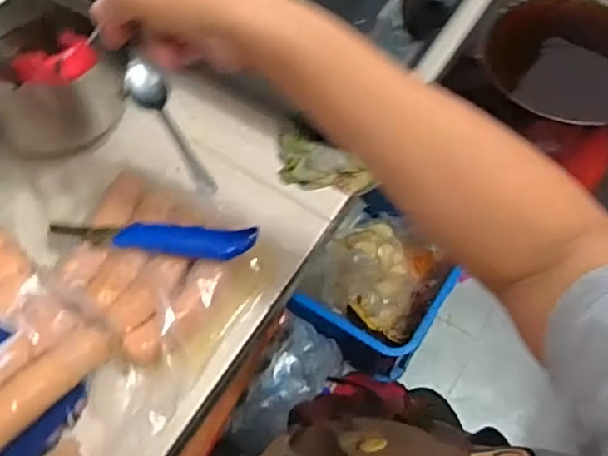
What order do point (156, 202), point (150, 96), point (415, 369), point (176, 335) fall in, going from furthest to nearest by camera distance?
point (415, 369) → point (150, 96) → point (156, 202) → point (176, 335)

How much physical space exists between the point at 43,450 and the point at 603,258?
1.438 feet

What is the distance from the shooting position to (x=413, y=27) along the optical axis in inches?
22.02

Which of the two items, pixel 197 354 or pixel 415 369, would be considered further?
pixel 415 369

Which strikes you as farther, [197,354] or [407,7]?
[407,7]

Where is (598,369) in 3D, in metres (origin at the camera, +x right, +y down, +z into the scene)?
(0.124, 0.060, 0.245)

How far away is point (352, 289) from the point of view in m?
1.239

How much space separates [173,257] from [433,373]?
3.098 feet

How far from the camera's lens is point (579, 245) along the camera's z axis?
308 millimetres

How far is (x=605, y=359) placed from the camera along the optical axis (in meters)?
0.243

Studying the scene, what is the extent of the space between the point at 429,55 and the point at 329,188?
0.568 feet

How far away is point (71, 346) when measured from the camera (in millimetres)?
463

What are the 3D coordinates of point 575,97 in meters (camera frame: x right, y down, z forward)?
(0.592, -0.283, 1.265)

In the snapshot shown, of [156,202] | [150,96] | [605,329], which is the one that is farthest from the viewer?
[150,96]

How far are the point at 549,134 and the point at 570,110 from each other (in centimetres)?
36.7

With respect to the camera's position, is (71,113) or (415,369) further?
(415,369)

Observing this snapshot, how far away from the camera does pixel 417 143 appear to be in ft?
1.004

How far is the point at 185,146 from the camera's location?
60.5 centimetres

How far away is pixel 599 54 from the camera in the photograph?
1.160m

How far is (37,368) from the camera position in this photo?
1.475ft

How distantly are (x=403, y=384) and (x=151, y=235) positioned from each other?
96.5 centimetres

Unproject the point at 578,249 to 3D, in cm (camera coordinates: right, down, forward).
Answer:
(14.5, 1.1, 30.7)

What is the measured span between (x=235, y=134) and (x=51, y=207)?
194 millimetres
